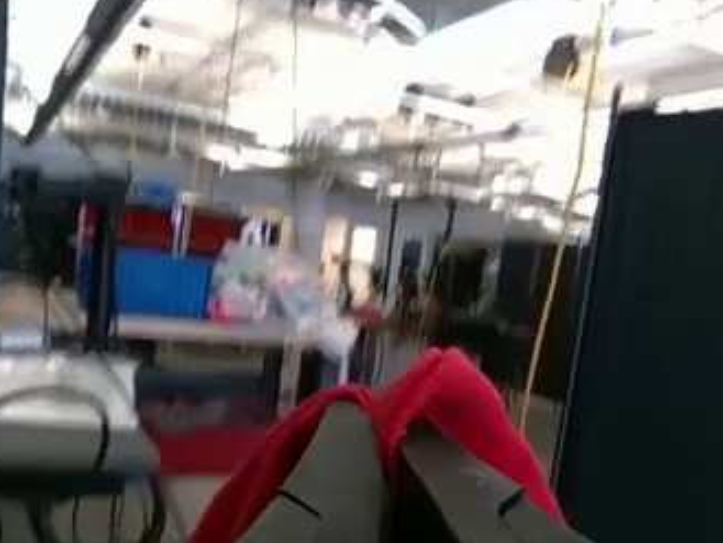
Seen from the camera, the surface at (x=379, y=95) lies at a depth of 5.86 m.
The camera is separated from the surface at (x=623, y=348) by 1.82 m.
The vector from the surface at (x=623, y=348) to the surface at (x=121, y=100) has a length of 4.54 m.
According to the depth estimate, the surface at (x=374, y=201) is 5.96 m from the camera.
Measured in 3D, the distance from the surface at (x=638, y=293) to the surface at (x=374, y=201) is 4.25 m.
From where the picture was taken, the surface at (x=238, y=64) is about 5.51 m away.
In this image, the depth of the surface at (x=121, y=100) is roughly 5.32 m.
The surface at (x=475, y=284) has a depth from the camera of 5.45 m.
